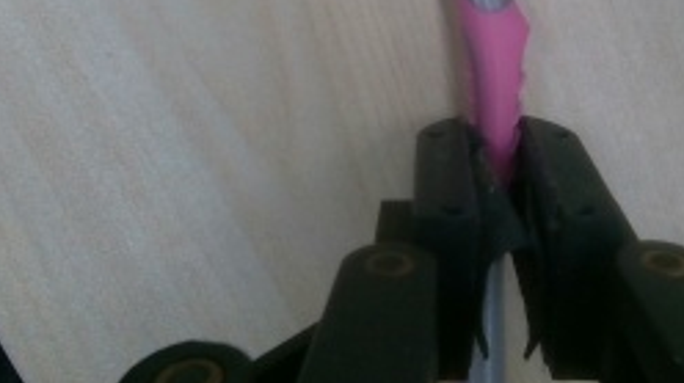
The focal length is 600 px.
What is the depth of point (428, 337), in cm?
5.8
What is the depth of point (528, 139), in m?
0.091
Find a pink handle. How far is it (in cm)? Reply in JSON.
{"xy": [495, 28], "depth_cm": 9.2}
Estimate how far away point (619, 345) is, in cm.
6.8
